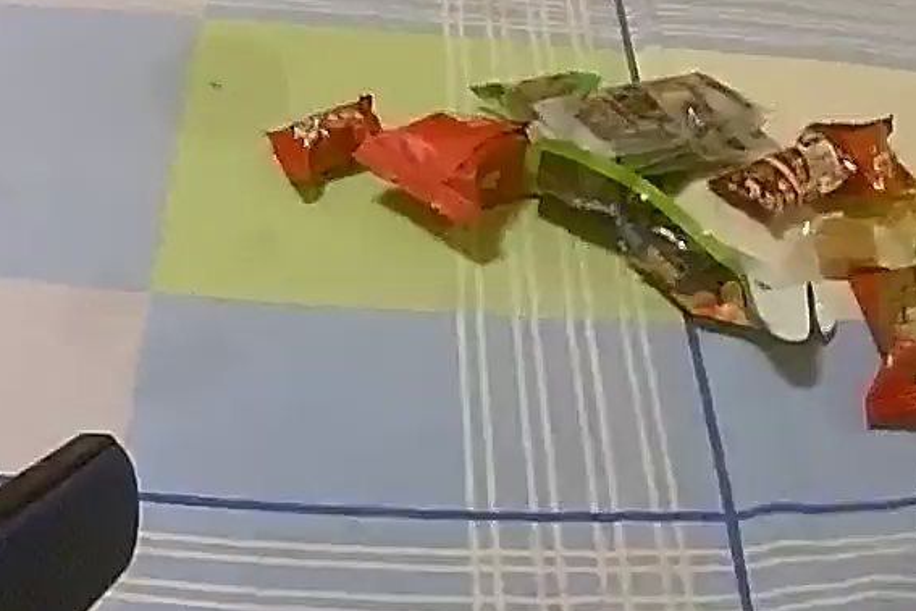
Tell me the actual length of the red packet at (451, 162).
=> 2 inches.
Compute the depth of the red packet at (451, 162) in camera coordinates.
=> 16 inches.
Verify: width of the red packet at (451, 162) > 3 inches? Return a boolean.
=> False
